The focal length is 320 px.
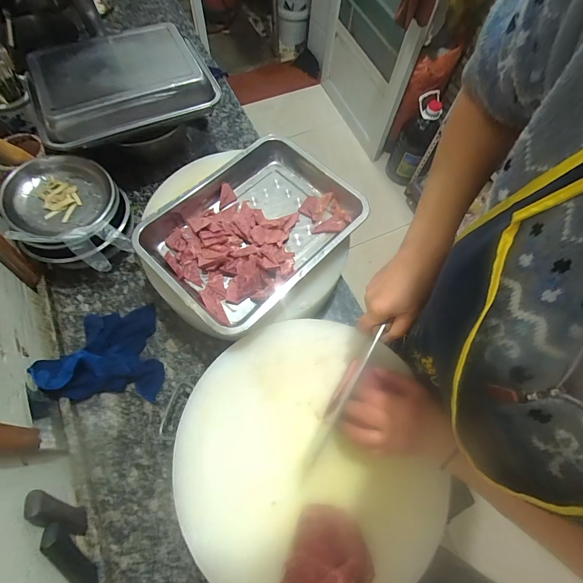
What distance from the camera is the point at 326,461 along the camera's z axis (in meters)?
0.435

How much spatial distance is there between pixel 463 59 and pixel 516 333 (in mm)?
1869

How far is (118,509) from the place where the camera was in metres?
0.481

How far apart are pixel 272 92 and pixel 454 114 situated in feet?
6.469

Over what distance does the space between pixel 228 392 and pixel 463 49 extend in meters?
1.906

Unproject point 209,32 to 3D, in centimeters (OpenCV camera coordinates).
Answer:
(-57.5, -182.1, 224.0)

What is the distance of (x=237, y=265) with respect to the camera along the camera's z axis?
0.525 m

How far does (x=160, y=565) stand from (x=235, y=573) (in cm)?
15.9

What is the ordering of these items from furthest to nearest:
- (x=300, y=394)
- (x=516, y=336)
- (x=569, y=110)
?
1. (x=300, y=394)
2. (x=516, y=336)
3. (x=569, y=110)

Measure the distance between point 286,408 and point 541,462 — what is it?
1.008 feet

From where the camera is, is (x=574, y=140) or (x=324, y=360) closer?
(x=574, y=140)

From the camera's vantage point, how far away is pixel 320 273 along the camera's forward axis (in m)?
0.523

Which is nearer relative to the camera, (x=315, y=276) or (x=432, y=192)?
(x=432, y=192)

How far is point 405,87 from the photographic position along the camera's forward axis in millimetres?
1502

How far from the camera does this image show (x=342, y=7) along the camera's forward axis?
170.4 centimetres

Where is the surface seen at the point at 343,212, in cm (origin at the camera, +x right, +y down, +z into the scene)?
(9.5, -14.4, 58.4)

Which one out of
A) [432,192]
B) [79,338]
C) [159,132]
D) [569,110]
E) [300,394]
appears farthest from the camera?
[159,132]

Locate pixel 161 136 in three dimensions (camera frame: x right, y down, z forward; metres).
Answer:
(-0.269, -0.320, 0.658)

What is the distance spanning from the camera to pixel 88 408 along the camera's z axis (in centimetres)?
53.5

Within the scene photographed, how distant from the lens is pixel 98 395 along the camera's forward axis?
0.544m

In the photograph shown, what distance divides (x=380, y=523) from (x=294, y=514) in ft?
0.357

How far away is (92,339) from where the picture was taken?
56.5 centimetres

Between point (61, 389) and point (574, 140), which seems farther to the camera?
point (61, 389)
